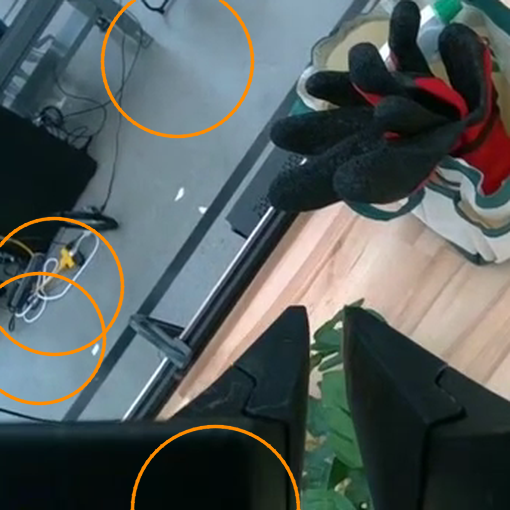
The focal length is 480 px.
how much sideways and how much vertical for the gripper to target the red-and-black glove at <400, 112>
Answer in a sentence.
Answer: Depth aside, aligning with the red-and-black glove at <400, 112> needs a move of 5.4 cm to the right and 3.6 cm up.
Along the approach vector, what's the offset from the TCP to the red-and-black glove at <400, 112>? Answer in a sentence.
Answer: Looking down the gripper's axis, the fingertips are behind the red-and-black glove at <400, 112> by 18.2 cm.
